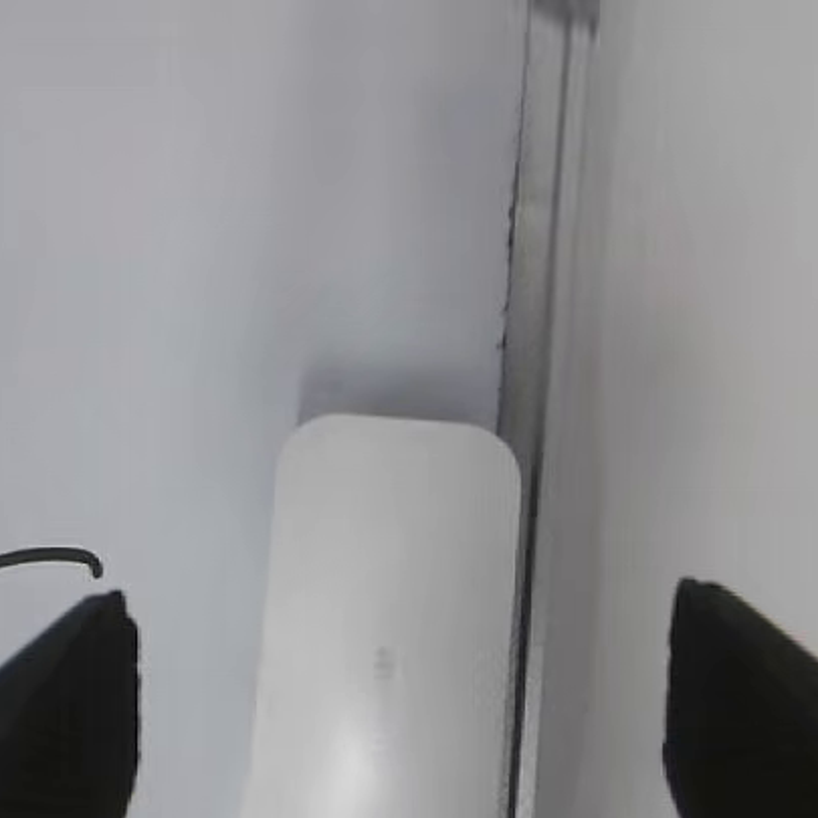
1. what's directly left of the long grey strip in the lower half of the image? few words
a pale block-like object with rounded corners
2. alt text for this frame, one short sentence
A wrist camera looks down at a pale rounded object beside a grey strip, with dark gripper fingers at the lower edges.
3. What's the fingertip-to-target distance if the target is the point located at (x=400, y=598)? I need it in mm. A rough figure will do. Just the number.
142
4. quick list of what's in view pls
pale rounded object, grey strip, light surfaces, thin dark cord-like piece, two dark gripper fingers
